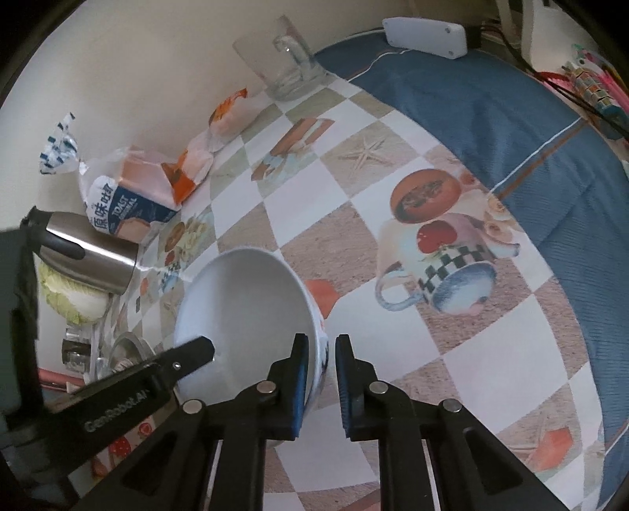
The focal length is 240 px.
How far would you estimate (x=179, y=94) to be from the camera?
10.45 inches

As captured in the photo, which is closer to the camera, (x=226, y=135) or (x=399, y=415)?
(x=399, y=415)

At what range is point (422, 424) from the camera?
0.201 feet

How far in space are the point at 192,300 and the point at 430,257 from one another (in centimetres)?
16.2

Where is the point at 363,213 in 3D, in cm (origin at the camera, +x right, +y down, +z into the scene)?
(3.2, -4.5, 16.4)

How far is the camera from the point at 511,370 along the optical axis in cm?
9.4

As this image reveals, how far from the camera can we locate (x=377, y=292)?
14.5 centimetres

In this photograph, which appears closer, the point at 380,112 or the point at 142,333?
the point at 380,112

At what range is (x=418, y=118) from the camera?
0.16m

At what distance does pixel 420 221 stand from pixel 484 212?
0.146ft

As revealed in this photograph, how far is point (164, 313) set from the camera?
25.8cm

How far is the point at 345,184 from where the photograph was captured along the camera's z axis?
0.18 m

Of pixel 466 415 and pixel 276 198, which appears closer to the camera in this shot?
pixel 466 415

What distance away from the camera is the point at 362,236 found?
0.16m

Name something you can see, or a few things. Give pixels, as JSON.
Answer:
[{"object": "steel jug", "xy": [94, 251]}]

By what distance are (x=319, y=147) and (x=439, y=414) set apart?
0.726ft

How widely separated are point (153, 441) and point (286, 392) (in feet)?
0.16

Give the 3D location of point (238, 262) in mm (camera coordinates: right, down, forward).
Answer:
(-50, -9, 147)
